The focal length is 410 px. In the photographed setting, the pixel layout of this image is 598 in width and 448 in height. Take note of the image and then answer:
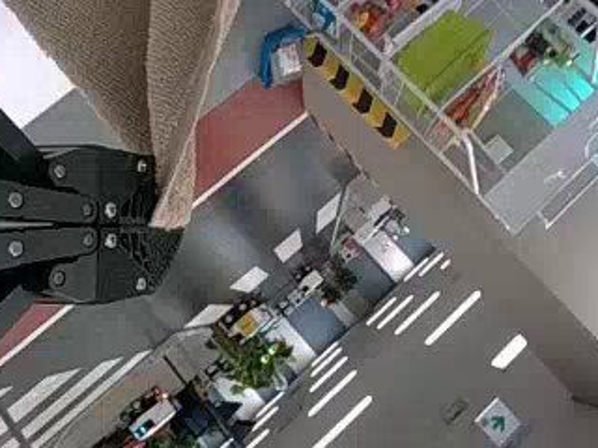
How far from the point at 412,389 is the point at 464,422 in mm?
1655

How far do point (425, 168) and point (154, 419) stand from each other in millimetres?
7694

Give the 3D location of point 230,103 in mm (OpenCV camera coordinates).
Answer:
(-383, -682, 2312)

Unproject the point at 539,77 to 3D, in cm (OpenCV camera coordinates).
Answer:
(125.5, -76.6, 204.2)

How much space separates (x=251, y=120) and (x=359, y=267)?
12.001 m

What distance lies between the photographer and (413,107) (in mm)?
1654

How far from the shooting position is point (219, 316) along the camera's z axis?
7.948 m

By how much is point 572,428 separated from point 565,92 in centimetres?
197.5

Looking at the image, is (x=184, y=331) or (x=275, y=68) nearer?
(x=275, y=68)

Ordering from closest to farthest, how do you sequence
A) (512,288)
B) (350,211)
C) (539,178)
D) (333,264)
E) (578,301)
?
(539,178), (578,301), (512,288), (350,211), (333,264)

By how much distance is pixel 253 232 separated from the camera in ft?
15.793

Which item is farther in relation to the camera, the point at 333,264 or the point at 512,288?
the point at 333,264

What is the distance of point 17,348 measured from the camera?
2.860 m

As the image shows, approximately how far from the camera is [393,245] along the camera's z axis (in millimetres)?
13755

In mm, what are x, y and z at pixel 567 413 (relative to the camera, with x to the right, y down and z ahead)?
(1717, 1216, 2497)

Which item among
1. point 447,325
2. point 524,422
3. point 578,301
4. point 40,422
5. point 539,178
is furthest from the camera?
point 447,325

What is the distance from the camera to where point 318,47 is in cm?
225.3

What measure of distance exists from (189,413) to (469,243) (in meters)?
9.508

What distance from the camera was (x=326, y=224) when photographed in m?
8.569

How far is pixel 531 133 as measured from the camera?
2086 mm

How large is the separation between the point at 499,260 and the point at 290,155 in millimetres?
2095

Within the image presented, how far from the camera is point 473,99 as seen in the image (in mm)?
1444

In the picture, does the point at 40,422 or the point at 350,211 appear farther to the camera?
the point at 350,211
